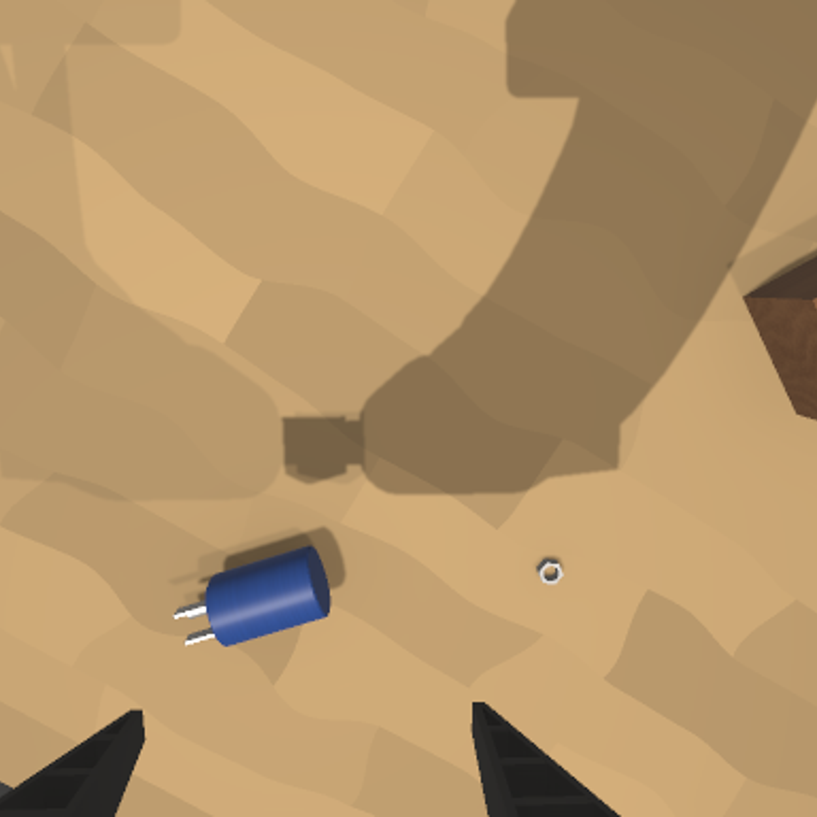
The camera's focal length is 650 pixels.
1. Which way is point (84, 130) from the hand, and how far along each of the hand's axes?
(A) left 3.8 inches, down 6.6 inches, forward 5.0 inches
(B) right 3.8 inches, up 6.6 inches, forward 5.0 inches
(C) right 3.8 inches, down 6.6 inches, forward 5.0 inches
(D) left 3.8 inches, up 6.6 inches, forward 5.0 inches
(D) left 3.8 inches, up 6.6 inches, forward 5.0 inches
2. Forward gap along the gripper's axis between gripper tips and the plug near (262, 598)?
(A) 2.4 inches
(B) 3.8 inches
(B) 3.8 inches
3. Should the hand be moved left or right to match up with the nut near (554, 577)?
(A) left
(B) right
(B) right
